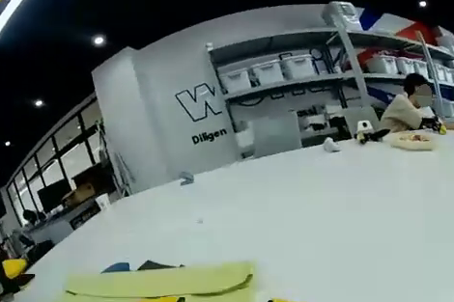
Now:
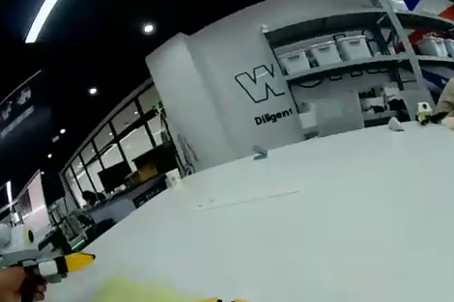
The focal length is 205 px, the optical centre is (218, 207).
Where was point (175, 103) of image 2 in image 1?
[115, 120]
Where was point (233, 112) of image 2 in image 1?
[171, 131]
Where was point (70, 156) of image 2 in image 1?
[14, 171]
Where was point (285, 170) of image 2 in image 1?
[206, 198]
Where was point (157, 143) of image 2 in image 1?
[96, 161]
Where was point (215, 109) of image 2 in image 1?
[154, 128]
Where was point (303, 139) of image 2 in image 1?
[238, 159]
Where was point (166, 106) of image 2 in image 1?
[106, 123]
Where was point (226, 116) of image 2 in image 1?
[164, 134]
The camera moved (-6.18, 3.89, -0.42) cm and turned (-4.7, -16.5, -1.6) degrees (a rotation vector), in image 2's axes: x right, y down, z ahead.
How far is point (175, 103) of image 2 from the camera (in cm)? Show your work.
In image 1: (115, 120)
Lens distortion: too large to triangulate
Depth ≈ 251.2 cm
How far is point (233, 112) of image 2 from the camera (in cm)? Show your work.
In image 1: (171, 131)
Lens distortion: too large to triangulate
Depth ≈ 254.1 cm
